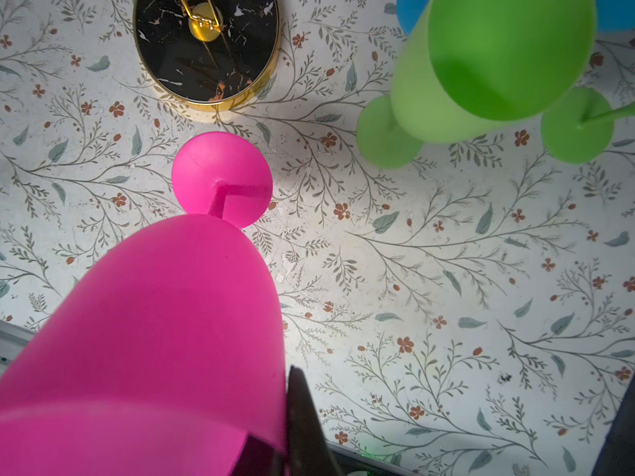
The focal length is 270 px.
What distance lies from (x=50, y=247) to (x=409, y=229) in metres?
0.421

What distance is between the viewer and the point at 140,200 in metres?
0.287

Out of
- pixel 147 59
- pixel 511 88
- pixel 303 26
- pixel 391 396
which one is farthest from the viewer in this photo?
pixel 391 396

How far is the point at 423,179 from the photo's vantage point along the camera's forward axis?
0.313m

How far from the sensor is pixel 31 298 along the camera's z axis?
285mm

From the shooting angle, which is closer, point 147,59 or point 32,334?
point 147,59

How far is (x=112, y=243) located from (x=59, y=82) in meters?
0.181

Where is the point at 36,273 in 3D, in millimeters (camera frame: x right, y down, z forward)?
(-337, 40, 283)

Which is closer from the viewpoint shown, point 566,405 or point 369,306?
point 369,306

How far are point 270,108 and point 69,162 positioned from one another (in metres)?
0.241

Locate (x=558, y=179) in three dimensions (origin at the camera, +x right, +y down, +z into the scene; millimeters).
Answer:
(261, -60, 326)

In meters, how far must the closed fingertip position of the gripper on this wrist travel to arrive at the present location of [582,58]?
0.200

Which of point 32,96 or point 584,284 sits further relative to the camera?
point 584,284

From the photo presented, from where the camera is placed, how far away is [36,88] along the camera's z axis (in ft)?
0.870

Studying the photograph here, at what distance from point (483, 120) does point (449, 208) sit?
0.186 m

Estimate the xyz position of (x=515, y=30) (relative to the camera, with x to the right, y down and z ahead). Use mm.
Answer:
(119, -118, 176)

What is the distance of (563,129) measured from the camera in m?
0.319

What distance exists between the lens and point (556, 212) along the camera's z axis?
12.94 inches

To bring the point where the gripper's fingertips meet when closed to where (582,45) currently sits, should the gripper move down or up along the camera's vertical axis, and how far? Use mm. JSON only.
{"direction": "up", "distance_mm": 139}

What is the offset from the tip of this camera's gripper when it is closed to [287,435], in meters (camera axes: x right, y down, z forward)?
(0.005, -0.003, -0.028)

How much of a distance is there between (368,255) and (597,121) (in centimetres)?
25.6

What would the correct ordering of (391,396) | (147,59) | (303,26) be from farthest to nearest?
(391,396) > (303,26) > (147,59)

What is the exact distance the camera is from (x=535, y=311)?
0.336 metres

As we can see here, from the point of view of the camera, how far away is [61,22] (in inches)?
10.31

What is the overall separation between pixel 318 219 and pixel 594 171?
0.996 feet

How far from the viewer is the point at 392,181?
12.23 inches

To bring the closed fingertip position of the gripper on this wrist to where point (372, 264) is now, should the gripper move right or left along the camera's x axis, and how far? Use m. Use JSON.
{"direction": "right", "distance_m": 0.073}
